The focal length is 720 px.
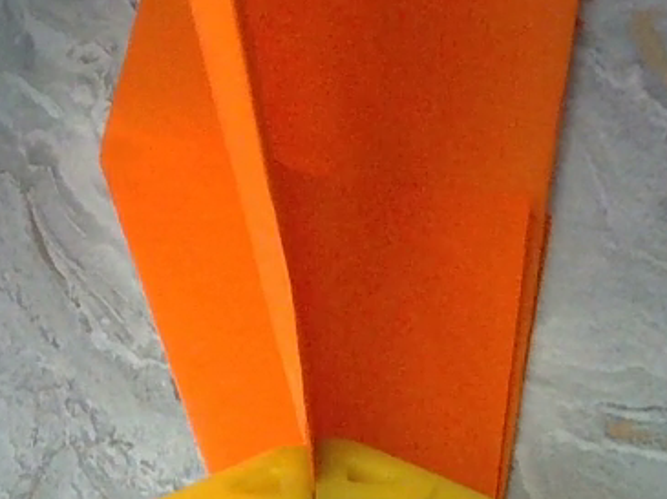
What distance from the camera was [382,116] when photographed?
9.8cm

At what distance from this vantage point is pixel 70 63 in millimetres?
164

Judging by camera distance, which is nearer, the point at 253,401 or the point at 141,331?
the point at 253,401

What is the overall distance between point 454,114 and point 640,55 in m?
0.024

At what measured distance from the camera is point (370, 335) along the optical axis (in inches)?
3.79

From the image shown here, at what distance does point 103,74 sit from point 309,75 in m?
0.074

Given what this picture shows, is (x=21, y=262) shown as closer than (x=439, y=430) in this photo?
No

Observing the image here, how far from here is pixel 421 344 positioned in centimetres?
9.4

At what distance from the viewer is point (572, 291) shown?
0.090 metres

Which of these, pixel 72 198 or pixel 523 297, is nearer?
pixel 523 297

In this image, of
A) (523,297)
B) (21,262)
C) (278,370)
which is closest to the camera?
(523,297)

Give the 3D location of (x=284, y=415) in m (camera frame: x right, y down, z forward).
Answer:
(-0.008, 0.025, 0.111)

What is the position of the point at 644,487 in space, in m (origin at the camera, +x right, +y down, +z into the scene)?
(0.035, 0.027, 0.082)

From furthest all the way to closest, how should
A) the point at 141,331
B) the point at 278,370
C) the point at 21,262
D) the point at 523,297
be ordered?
the point at 21,262, the point at 141,331, the point at 278,370, the point at 523,297

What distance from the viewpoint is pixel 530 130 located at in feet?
0.304

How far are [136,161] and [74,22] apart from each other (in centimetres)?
4.9

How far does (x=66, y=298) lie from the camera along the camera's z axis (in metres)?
0.152

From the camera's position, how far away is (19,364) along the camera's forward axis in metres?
0.159

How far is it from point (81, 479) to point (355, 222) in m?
0.083

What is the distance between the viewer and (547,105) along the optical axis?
3.64 inches

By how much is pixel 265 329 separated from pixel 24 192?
0.284ft

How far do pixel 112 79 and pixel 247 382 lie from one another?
0.078 m

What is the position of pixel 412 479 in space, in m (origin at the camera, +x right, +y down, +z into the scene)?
(0.009, 0.025, 0.080)
